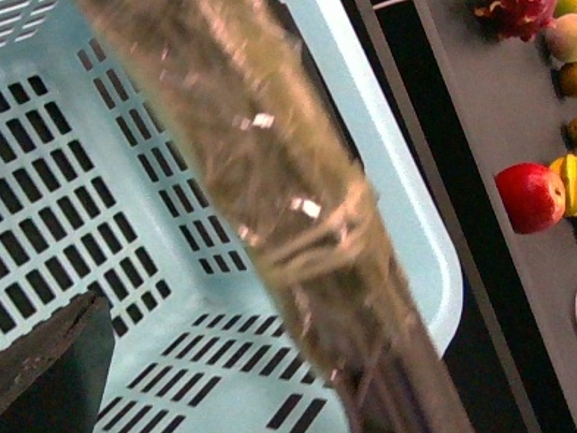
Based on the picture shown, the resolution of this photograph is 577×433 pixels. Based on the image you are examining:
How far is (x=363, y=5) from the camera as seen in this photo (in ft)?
1.72

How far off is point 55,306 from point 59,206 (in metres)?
0.06

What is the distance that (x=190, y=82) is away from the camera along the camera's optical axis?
0.07 meters

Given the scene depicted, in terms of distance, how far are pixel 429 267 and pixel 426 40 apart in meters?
0.37

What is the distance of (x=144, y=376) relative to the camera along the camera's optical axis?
0.36 meters

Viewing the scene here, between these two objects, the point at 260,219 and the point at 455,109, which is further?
the point at 455,109

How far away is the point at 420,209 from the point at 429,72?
0.36 meters

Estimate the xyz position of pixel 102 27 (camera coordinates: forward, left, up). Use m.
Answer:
(0.067, 0.021, 0.022)

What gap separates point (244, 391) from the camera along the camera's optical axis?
31.5 cm

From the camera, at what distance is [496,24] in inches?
34.72

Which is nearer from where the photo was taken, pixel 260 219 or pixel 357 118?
pixel 260 219

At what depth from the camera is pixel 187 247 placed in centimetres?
41.4

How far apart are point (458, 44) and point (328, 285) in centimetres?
83.7

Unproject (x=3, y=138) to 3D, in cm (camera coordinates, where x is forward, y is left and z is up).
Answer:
(34.9, 17.1, 4.7)

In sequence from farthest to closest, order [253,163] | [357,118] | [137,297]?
[137,297] → [357,118] → [253,163]

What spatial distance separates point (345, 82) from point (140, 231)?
18.6 cm

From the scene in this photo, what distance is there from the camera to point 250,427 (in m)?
0.29

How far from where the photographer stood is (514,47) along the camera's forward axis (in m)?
0.96

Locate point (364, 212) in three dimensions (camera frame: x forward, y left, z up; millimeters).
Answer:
(72, -9, 1)

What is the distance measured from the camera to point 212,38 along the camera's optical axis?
0.07 metres

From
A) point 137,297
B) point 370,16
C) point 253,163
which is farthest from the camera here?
point 370,16

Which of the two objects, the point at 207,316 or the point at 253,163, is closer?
the point at 253,163
